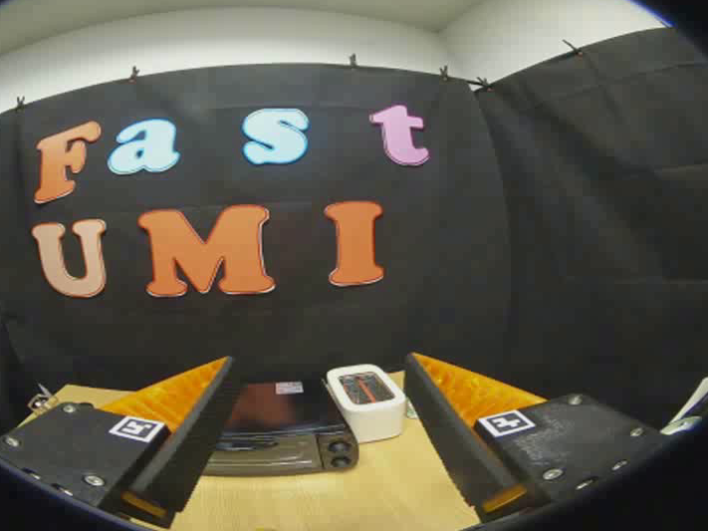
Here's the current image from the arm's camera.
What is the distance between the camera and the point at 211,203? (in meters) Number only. 0.806
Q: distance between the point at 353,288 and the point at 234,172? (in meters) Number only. 0.503
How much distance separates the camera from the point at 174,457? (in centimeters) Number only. 6.7
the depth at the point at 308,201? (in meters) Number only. 0.880
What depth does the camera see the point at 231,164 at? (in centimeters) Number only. 81.2
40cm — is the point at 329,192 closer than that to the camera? No.
